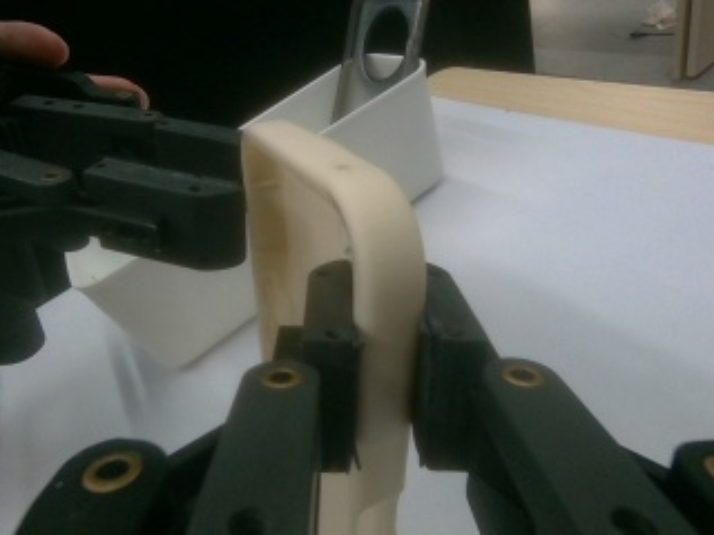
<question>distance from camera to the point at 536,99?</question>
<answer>48.8 cm</answer>
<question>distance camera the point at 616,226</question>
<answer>30.0 cm</answer>
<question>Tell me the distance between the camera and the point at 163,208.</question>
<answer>11.6 cm</answer>
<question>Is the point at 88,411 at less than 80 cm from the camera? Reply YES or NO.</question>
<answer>YES</answer>
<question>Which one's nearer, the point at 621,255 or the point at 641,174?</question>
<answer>The point at 621,255</answer>
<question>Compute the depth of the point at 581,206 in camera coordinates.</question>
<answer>32.3 cm</answer>
